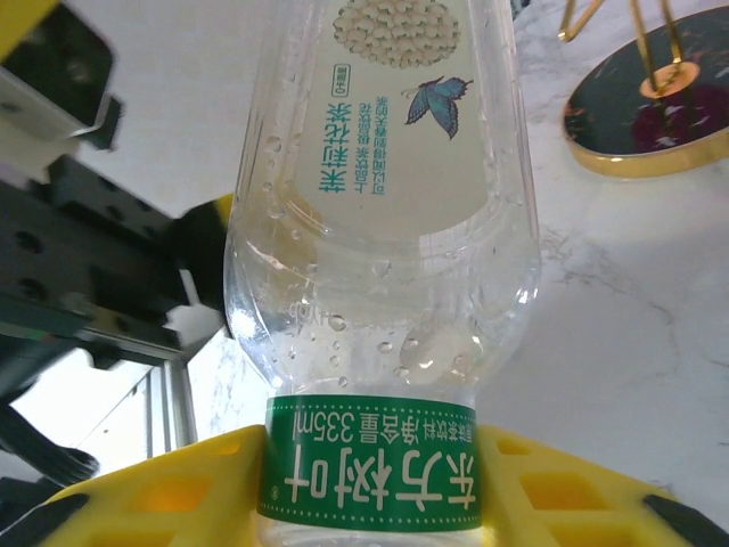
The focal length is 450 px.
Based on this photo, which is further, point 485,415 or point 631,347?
point 485,415

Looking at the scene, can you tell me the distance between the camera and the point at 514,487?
0.066 m

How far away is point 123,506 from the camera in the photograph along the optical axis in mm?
61

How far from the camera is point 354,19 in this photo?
102 millimetres

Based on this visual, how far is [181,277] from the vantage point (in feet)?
0.564

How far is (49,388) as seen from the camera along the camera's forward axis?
599 mm

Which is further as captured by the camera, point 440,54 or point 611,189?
point 611,189

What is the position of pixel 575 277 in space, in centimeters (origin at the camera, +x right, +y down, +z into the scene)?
(14.3, 0.0, 30.2)

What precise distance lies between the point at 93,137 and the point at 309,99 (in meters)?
0.111

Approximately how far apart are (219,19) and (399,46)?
1.670ft

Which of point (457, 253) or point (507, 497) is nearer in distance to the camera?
point (507, 497)

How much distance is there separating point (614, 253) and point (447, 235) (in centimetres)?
25.1

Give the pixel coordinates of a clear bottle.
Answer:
(376, 285)

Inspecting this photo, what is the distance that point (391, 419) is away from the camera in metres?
0.073

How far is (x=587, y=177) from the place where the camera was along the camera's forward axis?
34.7cm

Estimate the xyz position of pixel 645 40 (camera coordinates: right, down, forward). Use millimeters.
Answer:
(188, -158, 297)

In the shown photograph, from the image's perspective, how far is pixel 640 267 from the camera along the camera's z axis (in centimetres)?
27.7

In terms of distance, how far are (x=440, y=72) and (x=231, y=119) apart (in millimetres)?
517
